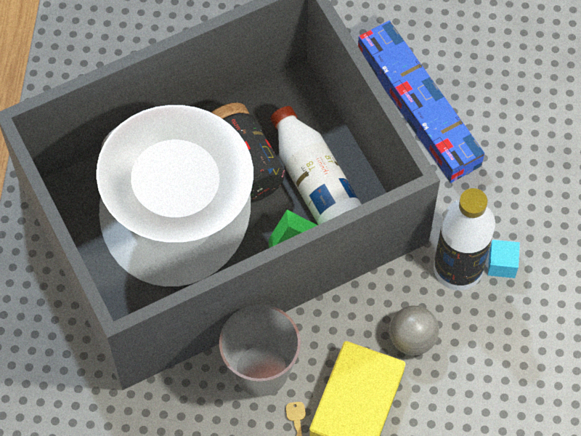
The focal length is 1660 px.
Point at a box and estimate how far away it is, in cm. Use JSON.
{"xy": [420, 102], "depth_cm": 200.1}
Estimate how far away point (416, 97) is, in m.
2.004
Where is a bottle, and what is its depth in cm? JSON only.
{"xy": [464, 240], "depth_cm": 181.8}
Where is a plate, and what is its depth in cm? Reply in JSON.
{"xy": [175, 174], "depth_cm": 187.1}
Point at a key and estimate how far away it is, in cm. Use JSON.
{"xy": [295, 415], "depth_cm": 187.1}
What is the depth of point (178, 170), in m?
1.874
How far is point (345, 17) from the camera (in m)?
2.095
